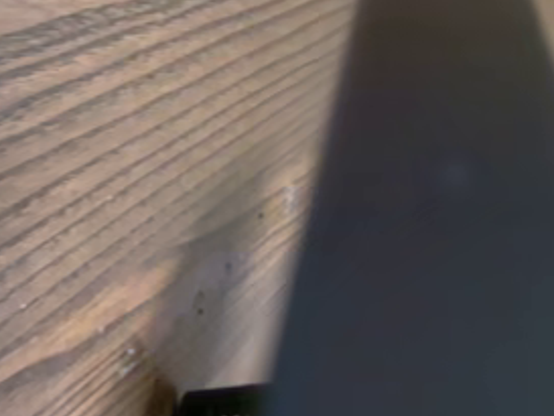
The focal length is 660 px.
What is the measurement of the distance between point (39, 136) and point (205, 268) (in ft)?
0.36

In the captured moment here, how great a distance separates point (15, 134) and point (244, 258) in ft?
0.50

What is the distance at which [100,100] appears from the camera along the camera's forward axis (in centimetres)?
15.7

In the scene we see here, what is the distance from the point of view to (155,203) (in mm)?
196

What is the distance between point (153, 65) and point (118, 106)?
1.6 centimetres

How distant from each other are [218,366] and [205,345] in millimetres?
24

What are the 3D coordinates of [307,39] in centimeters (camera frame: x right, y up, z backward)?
(1.3, 7.0, -27.2)

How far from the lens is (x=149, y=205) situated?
19.2cm

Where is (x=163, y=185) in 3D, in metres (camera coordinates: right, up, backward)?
(-0.031, 0.007, -0.196)

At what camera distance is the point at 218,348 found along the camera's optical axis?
0.28 metres

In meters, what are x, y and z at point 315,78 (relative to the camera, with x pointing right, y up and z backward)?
(0.018, 0.058, -0.295)

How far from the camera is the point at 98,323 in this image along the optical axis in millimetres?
187

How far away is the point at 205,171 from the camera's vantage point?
0.22 meters

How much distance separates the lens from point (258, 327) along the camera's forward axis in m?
0.33

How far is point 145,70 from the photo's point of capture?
0.555 feet

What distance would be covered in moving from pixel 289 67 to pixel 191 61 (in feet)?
0.26

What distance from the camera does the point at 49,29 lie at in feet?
0.44
